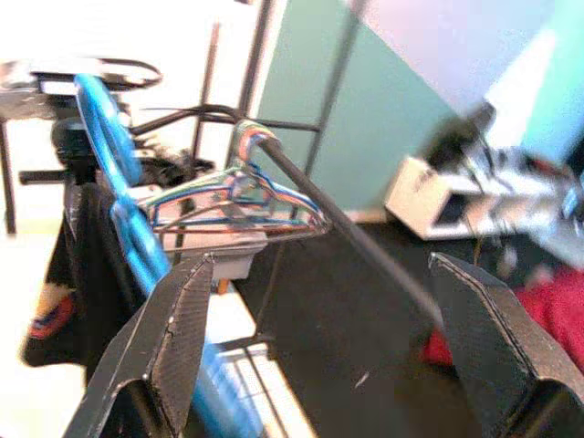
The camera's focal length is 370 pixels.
1. At what distance from the camera does the surface at 101,390 appear (centimeters)? Leave out the unit.
6.4
2. quick q: the surface at 154,361 farther from cam than the surface at 199,307? True or false?
false
3. Looking from the camera, how much further away is the surface at 301,405 than the surface at 163,397 (centimeters)? Leave out the unit.
93.3
